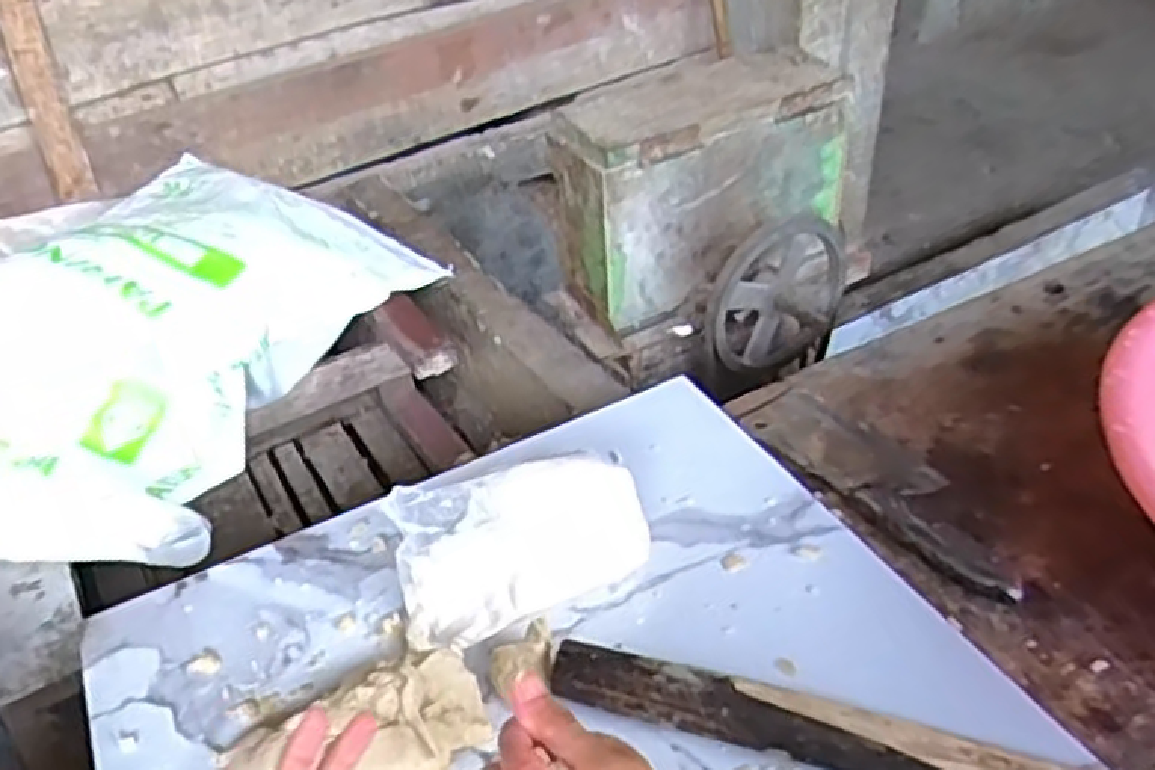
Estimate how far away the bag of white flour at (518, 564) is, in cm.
64.4
